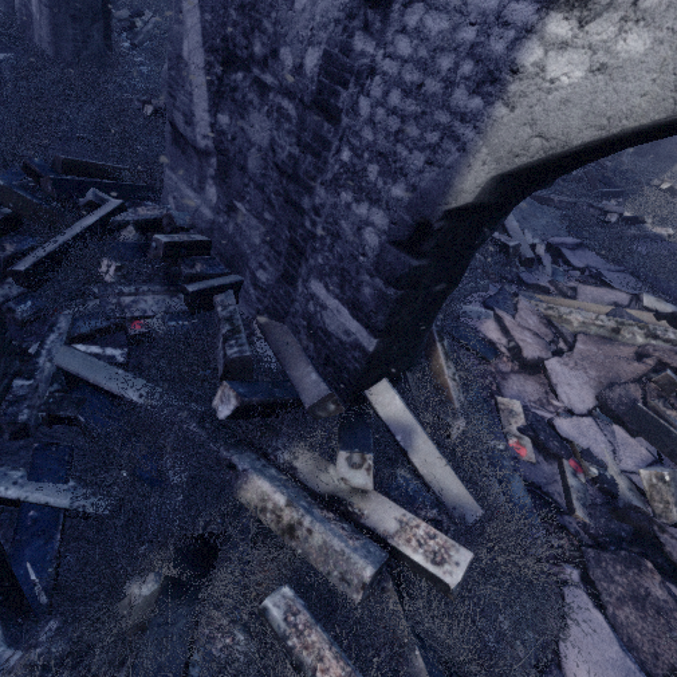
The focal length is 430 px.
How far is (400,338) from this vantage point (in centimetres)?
301

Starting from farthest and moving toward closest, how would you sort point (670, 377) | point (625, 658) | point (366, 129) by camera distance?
point (670, 377) → point (625, 658) → point (366, 129)

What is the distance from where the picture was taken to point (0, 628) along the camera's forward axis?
1972 millimetres

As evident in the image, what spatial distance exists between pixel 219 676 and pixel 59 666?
0.71 m

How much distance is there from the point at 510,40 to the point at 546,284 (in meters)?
5.14

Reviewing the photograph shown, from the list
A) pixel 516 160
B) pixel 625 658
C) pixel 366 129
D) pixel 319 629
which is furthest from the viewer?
pixel 625 658

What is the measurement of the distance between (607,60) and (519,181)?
65 cm

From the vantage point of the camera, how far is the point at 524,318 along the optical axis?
5242 mm

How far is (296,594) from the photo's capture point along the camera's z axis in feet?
7.53

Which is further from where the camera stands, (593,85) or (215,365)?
(215,365)

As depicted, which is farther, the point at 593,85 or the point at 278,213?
the point at 278,213

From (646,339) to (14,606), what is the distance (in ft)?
20.2

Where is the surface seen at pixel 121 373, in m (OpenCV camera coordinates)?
(-1.60, 0.25, 3.09)

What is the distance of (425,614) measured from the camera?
2454 millimetres

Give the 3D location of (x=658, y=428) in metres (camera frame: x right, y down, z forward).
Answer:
(2.99, 0.83, 4.27)

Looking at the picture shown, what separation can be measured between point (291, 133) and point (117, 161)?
3305 mm

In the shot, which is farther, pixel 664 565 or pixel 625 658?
pixel 664 565

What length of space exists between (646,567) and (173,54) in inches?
216

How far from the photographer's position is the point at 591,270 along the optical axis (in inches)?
275

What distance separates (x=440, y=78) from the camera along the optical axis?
198 cm

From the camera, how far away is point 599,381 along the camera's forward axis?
4.78 m

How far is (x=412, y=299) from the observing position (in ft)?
8.89

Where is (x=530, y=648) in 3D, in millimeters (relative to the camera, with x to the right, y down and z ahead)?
(1108, 1796, 2693)
